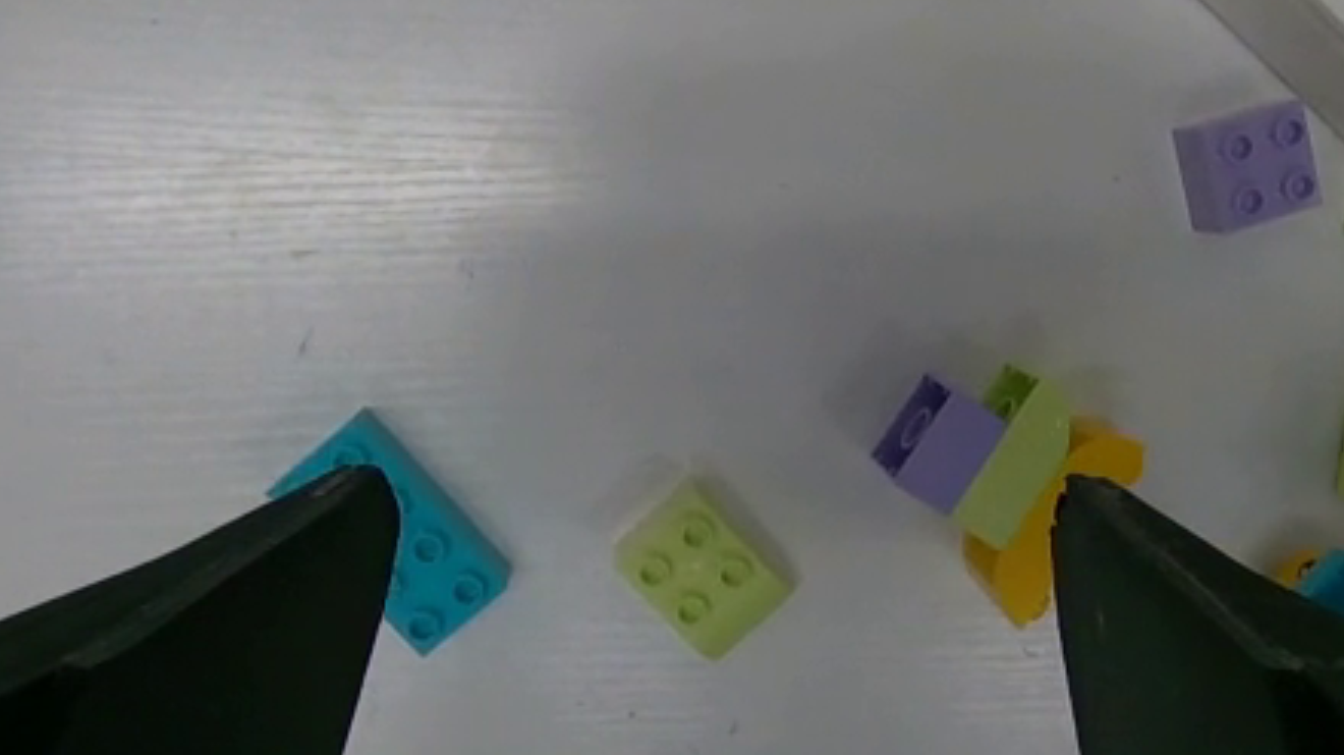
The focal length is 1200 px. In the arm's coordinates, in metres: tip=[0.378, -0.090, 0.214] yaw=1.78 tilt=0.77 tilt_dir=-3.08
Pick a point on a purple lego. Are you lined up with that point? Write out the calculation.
Purple lego: pixel (1250, 172)
Spot straight below the gripper: (635, 341)
Offset right in the image ≈ 0.175 m
Offset up in the image ≈ 0.049 m
Image right, in the arm's axes = (cos(yaw), sin(yaw)) = (cos(1.78), sin(1.78)) = (-0.208, 0.978)
Image up, in the arm's axes = (-sin(yaw), cos(yaw)) = (-0.978, -0.208)
Move = offset right · image right + offset up · image up = 0.175 · (-0.208, 0.978) + 0.049 · (-0.978, -0.208) = (-0.084, 0.161) m
New position = tip + move = (0.378, -0.090) + (-0.084, 0.161) = (0.294, 0.071) m
Length of the move = √((-0.084)² + 0.161²) = 0.182 m
Lined up (within 0.02 m)? 0.182 ≥ 0.02, so no
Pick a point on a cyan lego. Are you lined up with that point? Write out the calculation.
Cyan lego: pixel (450, 570)
Spot straight below the gripper: (635, 341)
Offset right in the image ≈ -0.052 m
Offset up in the image ≈ -0.062 m
Image right, in the arm's axes = (cos(yaw), sin(yaw)) = (cos(1.78), sin(1.78)) = (-0.208, 0.978)
Image up, in the arm's axes = (-sin(yaw), cos(yaw)) = (-0.978, -0.208)
Move = offset right · image right + offset up · image up = -0.052 · (-0.208, 0.978) + (-0.062) · (-0.978, -0.208) = (0.071, -0.038) m
New position = tip + move = (0.378, -0.090) + (0.071, -0.038) = (0.449, -0.128) m
Length of the move = √(0.071² + (-0.038)²) = 0.081 m
Lined up (within 0.02 m)? 0.081 ≥ 0.02, so no
